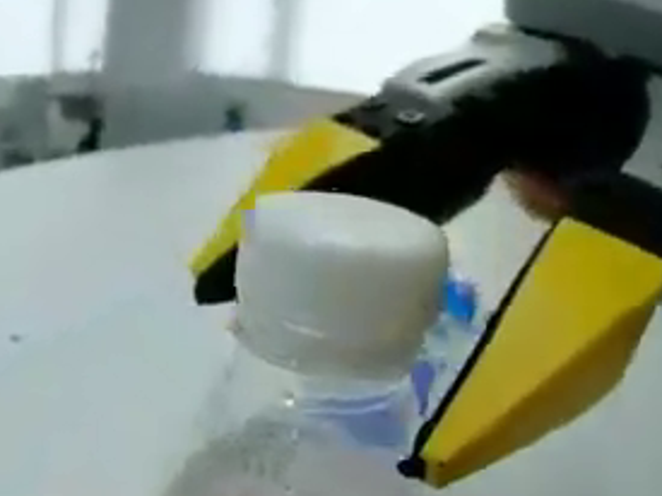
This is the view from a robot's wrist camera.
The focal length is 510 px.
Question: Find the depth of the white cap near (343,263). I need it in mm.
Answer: 66 mm

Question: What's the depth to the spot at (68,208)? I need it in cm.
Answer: 66.1 cm

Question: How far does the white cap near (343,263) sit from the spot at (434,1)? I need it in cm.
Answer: 260.2 cm

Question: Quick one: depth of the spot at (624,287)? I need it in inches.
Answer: 3.4 in

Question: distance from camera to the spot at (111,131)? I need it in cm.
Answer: 206.3 cm

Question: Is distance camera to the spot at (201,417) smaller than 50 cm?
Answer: Yes

